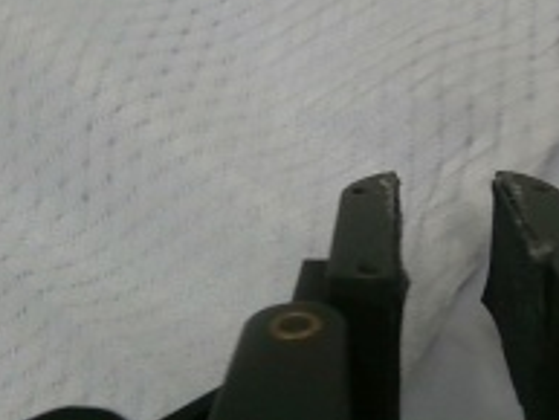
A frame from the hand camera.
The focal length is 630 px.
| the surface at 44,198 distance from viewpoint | 15.1 centimetres. |
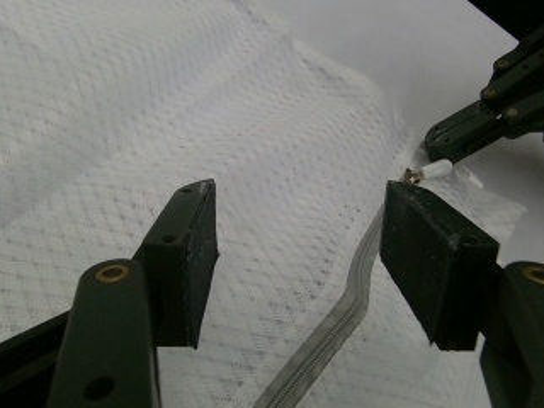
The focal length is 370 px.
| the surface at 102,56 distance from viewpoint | 18.7 centimetres. |
